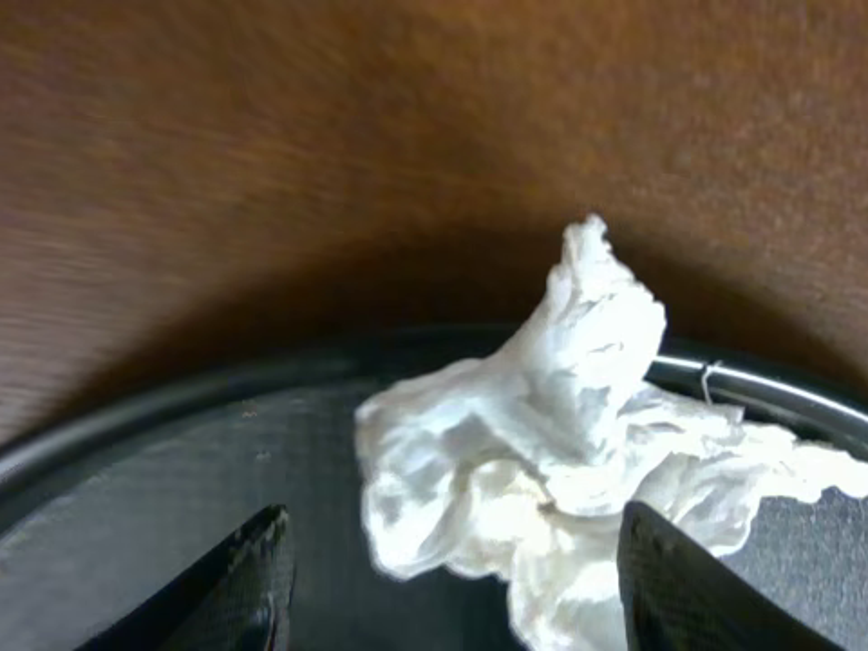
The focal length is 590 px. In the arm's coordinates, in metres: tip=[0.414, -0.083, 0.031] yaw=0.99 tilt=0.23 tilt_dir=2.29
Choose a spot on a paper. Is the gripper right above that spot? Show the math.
Paper: at (514, 443)
Going straight down, the gripper lands at: (451, 501)
Error right in the picture: about 0.011 m
Error up in the picture: about 0.011 m
Picture right, in the arm's axes = (cos(yaw), sin(yaw)) = (cos(0.99), sin(0.99)) = (0.549, 0.836)
Picture up, in the arm's axes = (-sin(yaw), cos(yaw)) = (-0.836, 0.549)
Move = error right * picture right + error up * picture up = 0.011 * (0.549, 0.836) + 0.011 * (-0.836, 0.549) = (-0.003, 0.015) m
Target = tip + move = (0.414, -0.083) + (-0.003, 0.015) = (0.411, -0.068) m
Length of the move = sqrt((-0.003)^2 + 0.015^2) = 0.015 m
Lined up (within 0.02 m)? 0.015 < 0.02, so yes
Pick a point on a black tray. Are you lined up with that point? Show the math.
Black tray: at (51, 536)
Going straight down, the gripper lands at: (451, 501)
Error right in the picture: about -0.089 m
Error up in the picture: about -0.021 m
Picture right, in the arm's axes = (cos(yaw), sin(yaw)) = (cos(0.99), sin(0.99)) = (0.549, 0.836)
Picture up, in the arm's axes = (-sin(yaw), cos(yaw)) = (-0.836, 0.549)
Move = error right * picture right + error up * picture up = -0.089 * (0.549, 0.836) + (-0.021) * (-0.836, 0.549) = (-0.031, -0.086) m
Target = tip + move = (0.414, -0.083) + (-0.031, -0.086) = (0.383, -0.169) m
Length of the move = sqrt((-0.031)^2 + (-0.086)^2) = 0.091 m
Lined up (within 0.02 m)? 0.091 >= 0.02, so no
